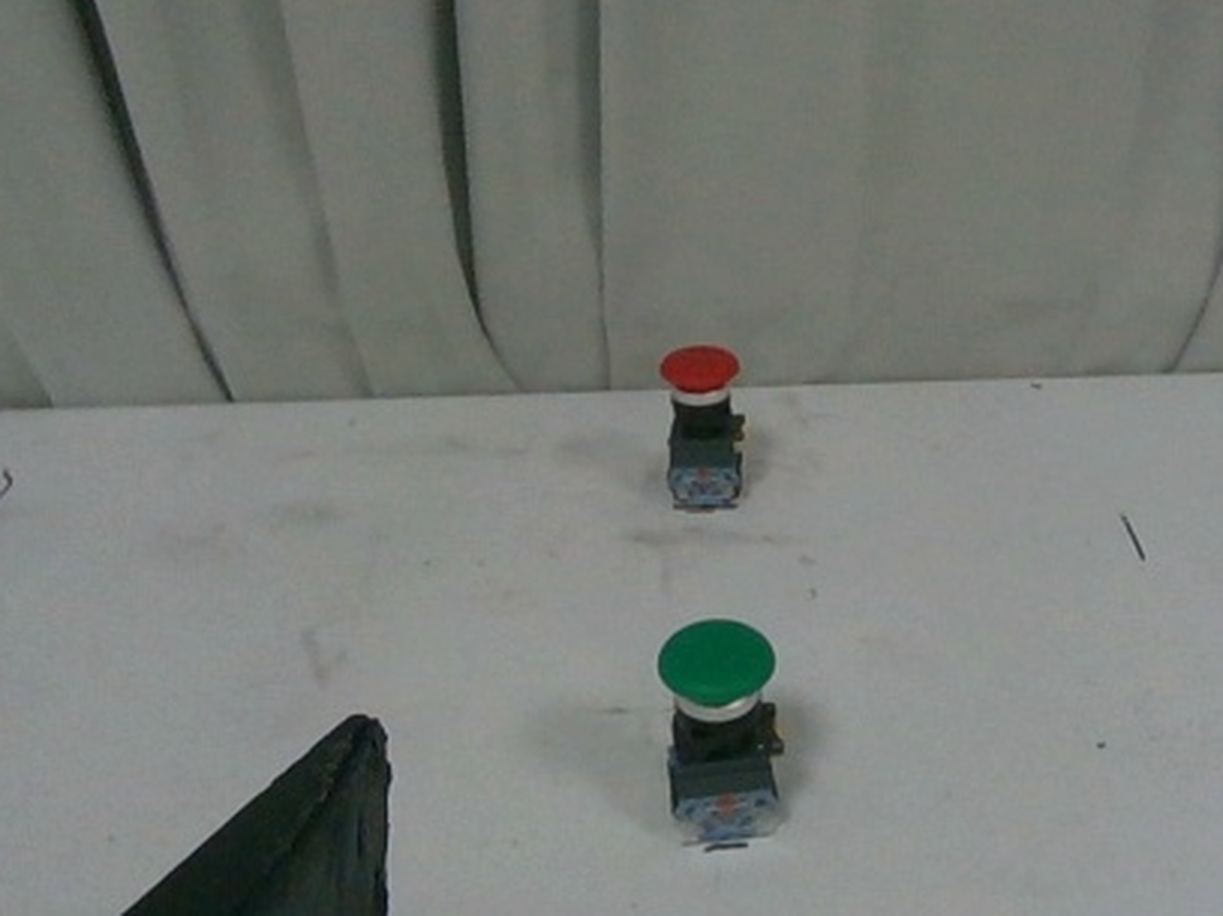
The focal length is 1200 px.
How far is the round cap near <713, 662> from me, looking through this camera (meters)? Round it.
0.39
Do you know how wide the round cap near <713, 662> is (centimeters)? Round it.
4
